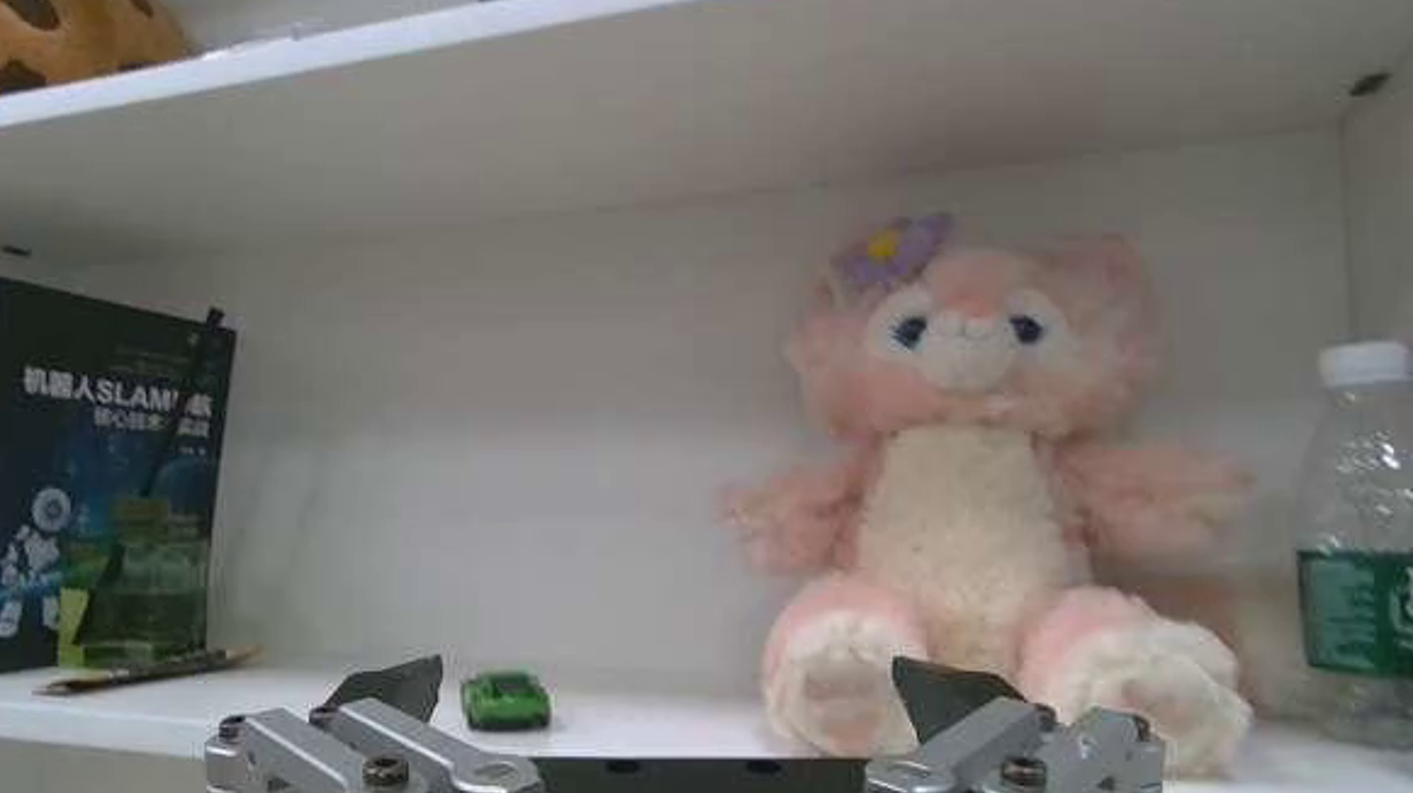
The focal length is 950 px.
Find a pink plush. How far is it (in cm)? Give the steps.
Position in the image: (978, 378)
Edges: (728, 510), (1239, 505)
Apparent span = sqrt((1239 - 728)^2 + (510 - 505)^2) = 511 px
Physical span ≈ 23.6 cm
Distance from the camera = focal length * physical span / apparent span = 950 * 23.6 / 511 = 43.9 cm
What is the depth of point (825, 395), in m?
0.526
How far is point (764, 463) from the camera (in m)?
0.625
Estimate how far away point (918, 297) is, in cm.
49.8
